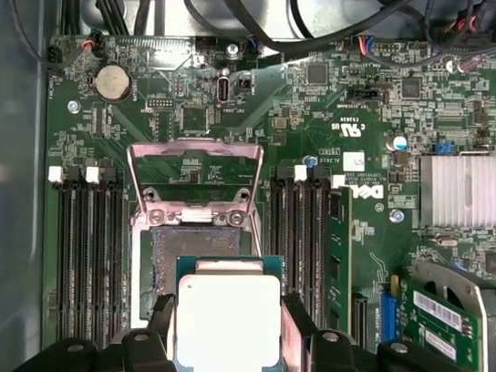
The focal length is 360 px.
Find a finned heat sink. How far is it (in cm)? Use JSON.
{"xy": [464, 191], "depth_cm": 20.8}
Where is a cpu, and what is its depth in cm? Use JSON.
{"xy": [227, 318], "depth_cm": 14.9}
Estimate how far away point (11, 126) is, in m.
0.180
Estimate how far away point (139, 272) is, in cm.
21.2
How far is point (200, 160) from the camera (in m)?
0.217
